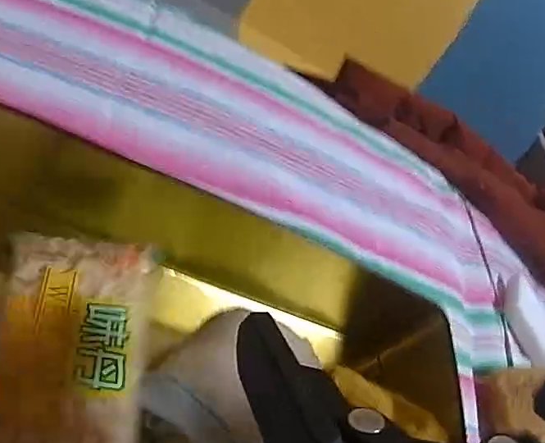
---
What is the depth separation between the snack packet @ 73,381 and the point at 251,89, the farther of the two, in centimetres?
21.3 centimeters

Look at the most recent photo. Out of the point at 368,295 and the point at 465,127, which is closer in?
the point at 368,295

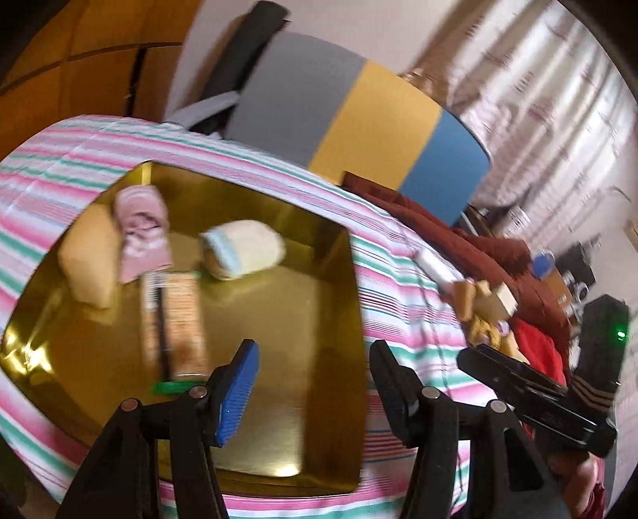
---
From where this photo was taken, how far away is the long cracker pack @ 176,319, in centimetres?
16.7 centimeters

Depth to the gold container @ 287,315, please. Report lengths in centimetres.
24.1 centimeters

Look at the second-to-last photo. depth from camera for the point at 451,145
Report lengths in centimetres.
60.0 centimeters

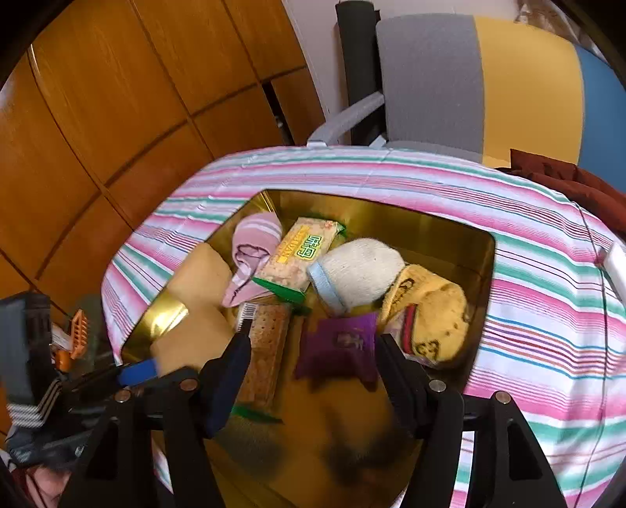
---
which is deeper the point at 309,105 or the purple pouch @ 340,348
the point at 309,105

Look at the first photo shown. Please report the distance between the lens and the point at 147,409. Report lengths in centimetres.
15.1 centimeters

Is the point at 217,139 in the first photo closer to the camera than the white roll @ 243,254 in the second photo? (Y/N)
N

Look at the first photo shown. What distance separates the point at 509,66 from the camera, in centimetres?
96.1 centimeters

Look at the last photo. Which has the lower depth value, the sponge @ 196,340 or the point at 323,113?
the sponge @ 196,340

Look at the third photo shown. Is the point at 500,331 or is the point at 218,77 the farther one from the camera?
the point at 218,77

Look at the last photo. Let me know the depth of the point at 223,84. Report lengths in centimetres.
67.1 centimeters

